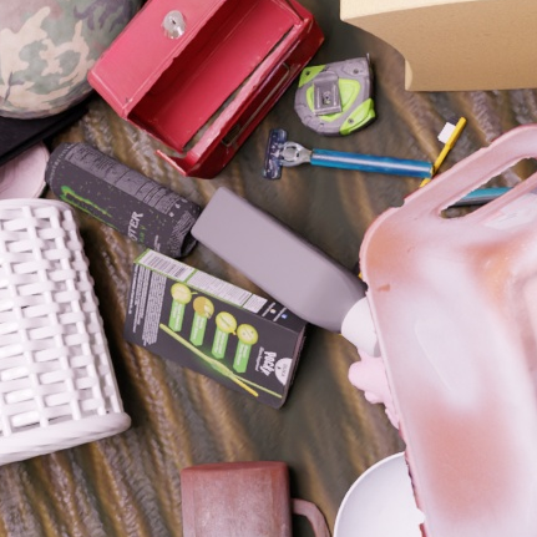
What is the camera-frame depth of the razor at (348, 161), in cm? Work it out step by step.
Opposite edges: (267, 142), (430, 177)
Real size across the view: about 13.3 cm
Size in pixels = sqrt((430 - 267)^2 + (177 - 142)^2) = 167 px
Focal length: about 1140 px
Depth = focal length * real size / size in pixels = 1140 * 13.3 / 167 = 90.8 cm
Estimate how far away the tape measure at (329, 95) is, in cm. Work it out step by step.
Opposite edges: (294, 95), (372, 95)
Real size across the view: about 6.3 cm
Size in pixels = 372 - 294 = 78 px
Depth = focal length * real size / size in pixels = 1140 * 6.3 / 78 = 92.1 cm
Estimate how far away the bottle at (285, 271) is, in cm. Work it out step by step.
Opposite edges: (196, 220), (378, 348)
Real size across the view: about 17.1 cm
Size in pixels = sqrt((378 - 196)^2 + (348 - 220)^2) = 223 px
Depth = focal length * real size / size in pixels = 1140 * 17.1 / 223 = 87.4 cm
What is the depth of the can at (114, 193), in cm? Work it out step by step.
Opposite edges: (48, 161), (195, 242)
Real size across the view: about 14.1 cm
Size in pixels = sqrt((195 - 48)^2 + (242 - 161)^2) = 168 px
Depth = focal length * real size / size in pixels = 1140 * 14.1 / 168 = 95.7 cm
